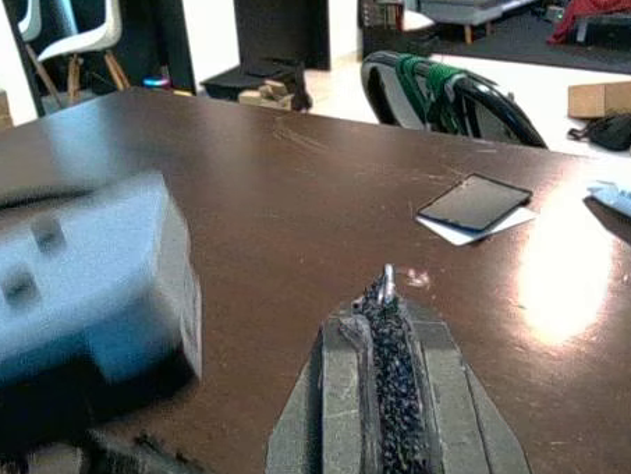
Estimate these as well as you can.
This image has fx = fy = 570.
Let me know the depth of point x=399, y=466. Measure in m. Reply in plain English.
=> Point x=399, y=466 has a depth from the camera of 0.070 meters.
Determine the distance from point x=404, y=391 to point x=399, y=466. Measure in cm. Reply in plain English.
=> The real-world distance between point x=404, y=391 and point x=399, y=466 is approximately 1.3 centimeters.
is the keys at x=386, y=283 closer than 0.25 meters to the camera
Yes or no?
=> Yes
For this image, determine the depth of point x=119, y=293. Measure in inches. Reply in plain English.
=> From the lens, point x=119, y=293 is about 3.8 inches away.
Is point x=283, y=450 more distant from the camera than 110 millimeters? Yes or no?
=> No
